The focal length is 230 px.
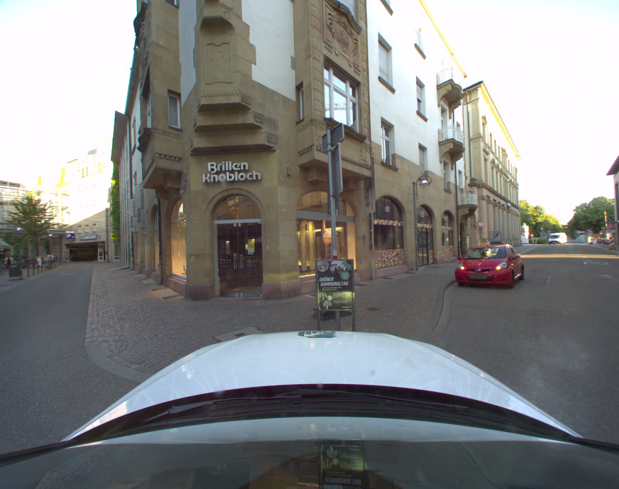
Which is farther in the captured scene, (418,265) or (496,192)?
(496,192)

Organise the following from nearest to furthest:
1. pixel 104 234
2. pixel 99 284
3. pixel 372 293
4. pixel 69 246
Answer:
pixel 372 293
pixel 99 284
pixel 104 234
pixel 69 246

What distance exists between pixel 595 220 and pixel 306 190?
98329mm

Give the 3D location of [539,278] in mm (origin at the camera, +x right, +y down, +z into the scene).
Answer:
(8912, 1356, 9130)

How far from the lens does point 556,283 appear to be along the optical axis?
25.5ft

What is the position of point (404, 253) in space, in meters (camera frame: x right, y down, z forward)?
(4.71, 0.52, 12.10)

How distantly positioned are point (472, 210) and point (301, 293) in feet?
61.2

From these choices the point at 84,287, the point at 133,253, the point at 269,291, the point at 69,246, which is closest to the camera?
the point at 269,291

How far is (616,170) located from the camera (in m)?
36.3

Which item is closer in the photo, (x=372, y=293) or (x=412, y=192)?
(x=372, y=293)

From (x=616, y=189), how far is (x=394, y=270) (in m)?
52.3

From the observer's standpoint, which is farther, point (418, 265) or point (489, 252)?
point (418, 265)

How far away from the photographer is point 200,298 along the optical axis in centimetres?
658

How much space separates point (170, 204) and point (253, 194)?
4475 millimetres

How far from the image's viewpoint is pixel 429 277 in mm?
9658

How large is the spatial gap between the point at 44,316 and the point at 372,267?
9.93 metres

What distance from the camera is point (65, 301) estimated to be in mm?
7561

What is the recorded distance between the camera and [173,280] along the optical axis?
8.57 m

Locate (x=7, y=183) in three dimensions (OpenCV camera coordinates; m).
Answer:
(-45.35, -8.70, 34.28)

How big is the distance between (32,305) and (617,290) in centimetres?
1738

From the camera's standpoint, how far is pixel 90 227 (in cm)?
3685

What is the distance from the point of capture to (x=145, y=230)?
1541 cm

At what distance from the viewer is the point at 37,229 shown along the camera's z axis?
29.6 m
